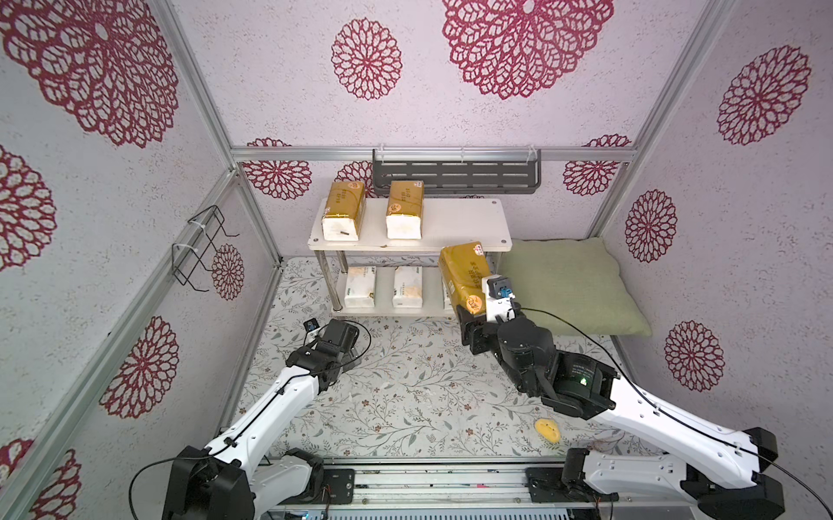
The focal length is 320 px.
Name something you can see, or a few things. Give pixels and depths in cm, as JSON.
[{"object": "yellow sponge", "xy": [550, 430], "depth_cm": 81.7}]
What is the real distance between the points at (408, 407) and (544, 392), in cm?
50.3
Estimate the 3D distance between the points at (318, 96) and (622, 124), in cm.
84.6
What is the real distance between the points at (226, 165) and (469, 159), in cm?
71.4
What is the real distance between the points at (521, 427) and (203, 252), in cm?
92.5
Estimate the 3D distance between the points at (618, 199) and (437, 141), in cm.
62.3
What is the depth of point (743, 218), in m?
0.669
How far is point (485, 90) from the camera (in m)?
0.843
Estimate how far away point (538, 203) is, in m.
1.122
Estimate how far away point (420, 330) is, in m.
1.035
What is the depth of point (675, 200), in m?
0.853
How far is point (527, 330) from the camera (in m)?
0.445
